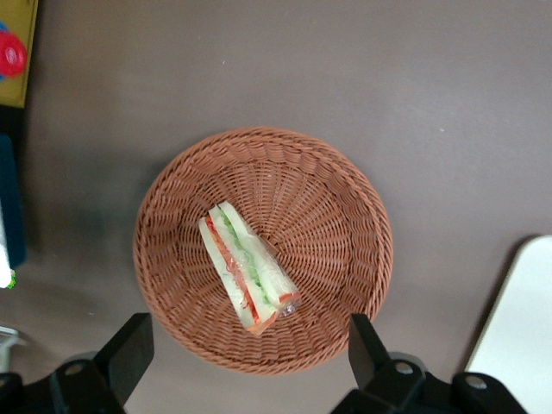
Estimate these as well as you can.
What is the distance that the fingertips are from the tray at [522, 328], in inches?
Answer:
It measures 17.2in.
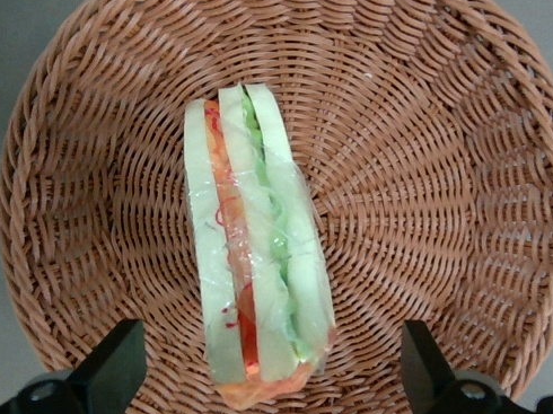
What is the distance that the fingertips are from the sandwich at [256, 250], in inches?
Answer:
It measures 1.2in.
